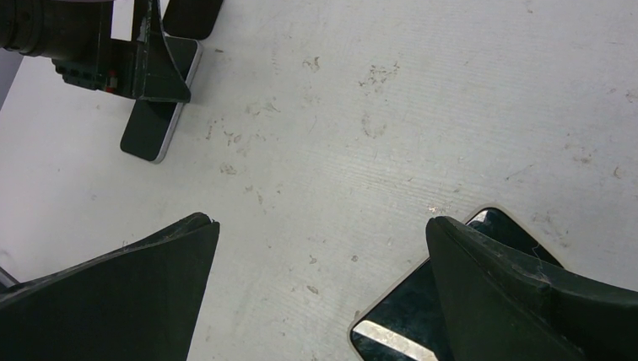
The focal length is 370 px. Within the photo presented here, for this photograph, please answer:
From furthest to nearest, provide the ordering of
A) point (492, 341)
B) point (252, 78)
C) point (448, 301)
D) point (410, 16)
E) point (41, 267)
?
point (41, 267) > point (252, 78) > point (410, 16) > point (448, 301) > point (492, 341)

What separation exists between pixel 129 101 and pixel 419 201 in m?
0.37

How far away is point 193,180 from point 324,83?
0.553 ft

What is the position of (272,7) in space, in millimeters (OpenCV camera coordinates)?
(-50, -186, 390)

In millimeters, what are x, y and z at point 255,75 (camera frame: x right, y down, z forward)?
(-66, -109, 380)

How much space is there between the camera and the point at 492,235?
25.7cm

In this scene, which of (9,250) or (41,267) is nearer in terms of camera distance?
(41,267)

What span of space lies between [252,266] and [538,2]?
0.32 meters

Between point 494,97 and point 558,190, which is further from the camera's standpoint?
point 494,97

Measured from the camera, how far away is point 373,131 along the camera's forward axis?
1.028 feet

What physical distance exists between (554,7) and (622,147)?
0.389 ft

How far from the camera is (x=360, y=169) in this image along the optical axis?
311 millimetres

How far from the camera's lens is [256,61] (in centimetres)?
38.3

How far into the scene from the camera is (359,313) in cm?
28.8

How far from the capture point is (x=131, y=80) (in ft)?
1.11

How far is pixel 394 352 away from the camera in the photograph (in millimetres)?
269

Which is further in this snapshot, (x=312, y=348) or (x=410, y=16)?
(x=410, y=16)

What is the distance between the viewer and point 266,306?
32.1 cm

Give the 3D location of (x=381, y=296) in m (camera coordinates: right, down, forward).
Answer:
(0.048, 0.089, 0.281)

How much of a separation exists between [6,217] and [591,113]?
2.247 feet

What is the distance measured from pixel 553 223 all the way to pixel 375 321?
145 millimetres

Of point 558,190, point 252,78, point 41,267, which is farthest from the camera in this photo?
point 41,267

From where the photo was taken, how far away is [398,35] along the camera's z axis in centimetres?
32.2
